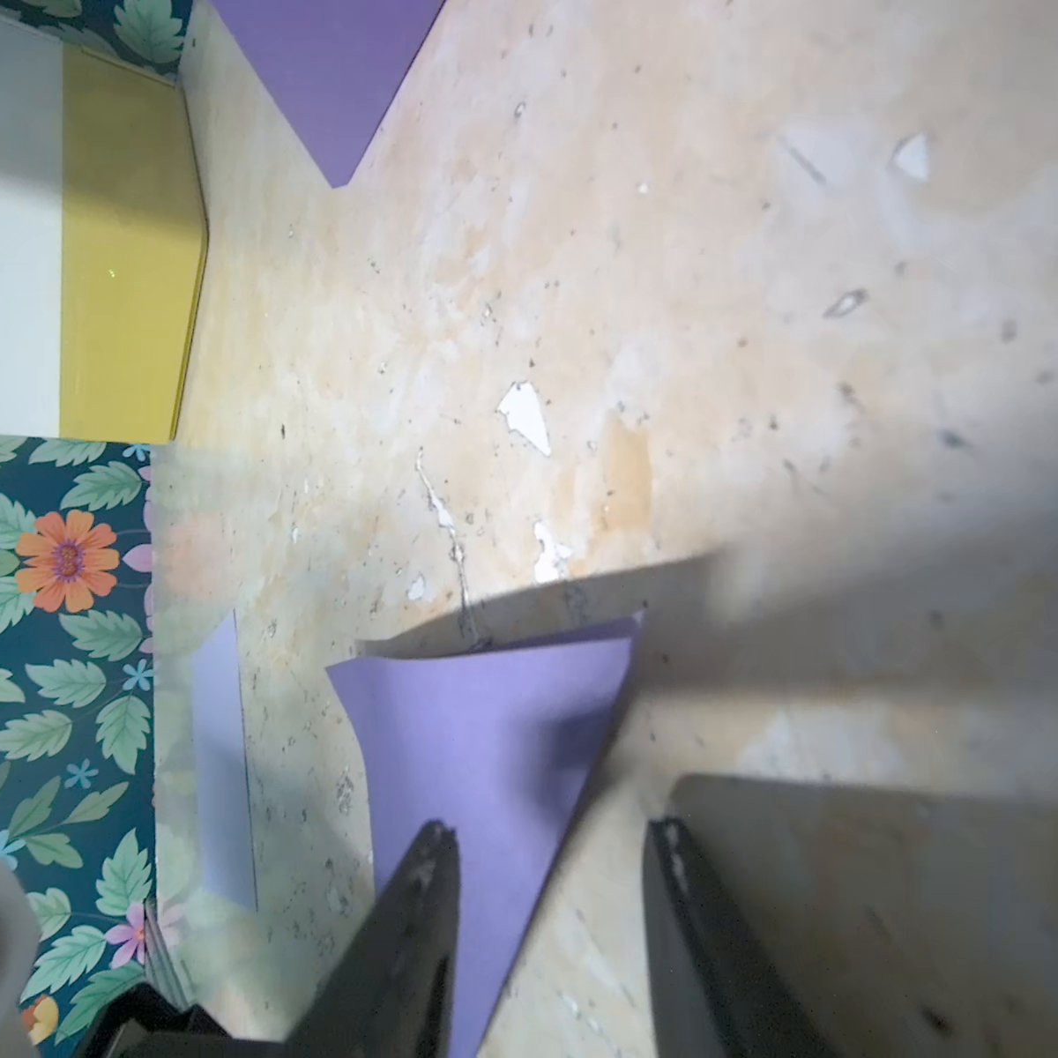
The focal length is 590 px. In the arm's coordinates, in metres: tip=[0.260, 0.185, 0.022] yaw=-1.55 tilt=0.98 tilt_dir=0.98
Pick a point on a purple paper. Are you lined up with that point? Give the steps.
Purple paper: at (481, 733)
Where the gripper would land if lowered vertically: (618, 819)
Gap right in the image ~ -0.042 m
Gap up in the image ~ 0.005 m
Image right, in the arm's axes = (cos(yaw), sin(yaw)) = (cos(-1.55), sin(-1.55)) = (0.021, -1.000)
Image up, in the arm's axes = (-sin(yaw), cos(yaw)) = (1.000, 0.021)
Move = gap right * image right + gap up * image up = -0.042 * (0.021, -1.000) + 0.005 * (1.000, 0.021) = (0.004, 0.042) m
New position = tip + move = (0.260, 0.185) + (0.004, 0.042) = (0.264, 0.227) m
Length of the move = sqrt(0.004**2 + 0.042**2) = 0.042 m
Lined up (within 0.02 m)? 0.042 >= 0.02, so no
